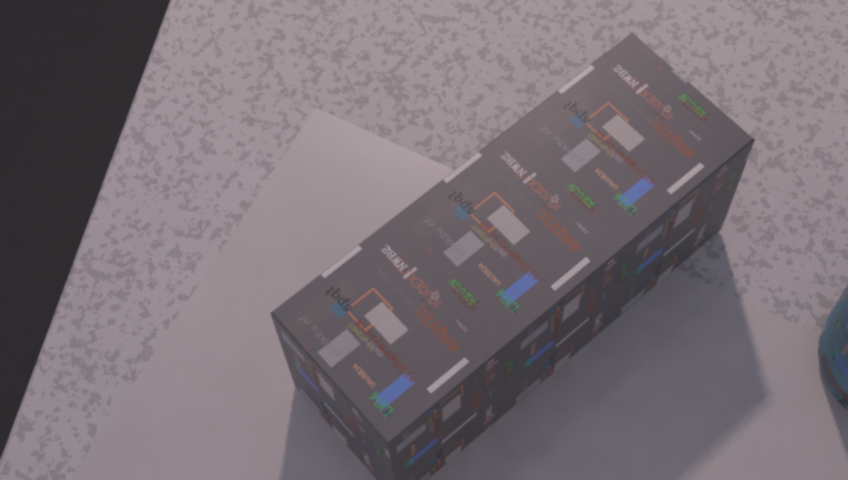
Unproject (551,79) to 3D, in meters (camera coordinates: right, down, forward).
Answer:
(0.061, -0.077, 0.648)

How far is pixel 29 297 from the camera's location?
1328mm

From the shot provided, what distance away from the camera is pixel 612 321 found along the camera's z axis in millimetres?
587

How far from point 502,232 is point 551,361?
0.07 metres

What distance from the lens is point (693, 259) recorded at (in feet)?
1.98

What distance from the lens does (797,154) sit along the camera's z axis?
0.62 meters

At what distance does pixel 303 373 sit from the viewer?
537mm

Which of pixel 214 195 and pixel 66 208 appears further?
pixel 66 208

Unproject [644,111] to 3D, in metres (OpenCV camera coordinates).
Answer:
(0.089, -0.052, 0.542)

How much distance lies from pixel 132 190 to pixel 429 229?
0.17 meters

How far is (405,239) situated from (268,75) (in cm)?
17.0

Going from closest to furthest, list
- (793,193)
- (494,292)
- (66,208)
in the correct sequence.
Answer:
(494,292) → (793,193) → (66,208)

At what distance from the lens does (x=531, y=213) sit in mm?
523

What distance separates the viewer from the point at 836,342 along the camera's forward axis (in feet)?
1.79

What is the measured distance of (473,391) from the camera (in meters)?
0.51

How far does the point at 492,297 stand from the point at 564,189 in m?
0.05

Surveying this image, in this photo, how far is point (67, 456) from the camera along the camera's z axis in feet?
1.87

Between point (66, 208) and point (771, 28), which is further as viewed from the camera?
point (66, 208)

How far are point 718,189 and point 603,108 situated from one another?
0.193 ft

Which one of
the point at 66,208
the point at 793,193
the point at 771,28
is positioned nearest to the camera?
the point at 793,193

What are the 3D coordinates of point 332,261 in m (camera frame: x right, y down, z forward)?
(-0.041, 0.010, 0.607)

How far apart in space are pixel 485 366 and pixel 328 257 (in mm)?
133

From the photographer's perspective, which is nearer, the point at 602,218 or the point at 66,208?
the point at 602,218
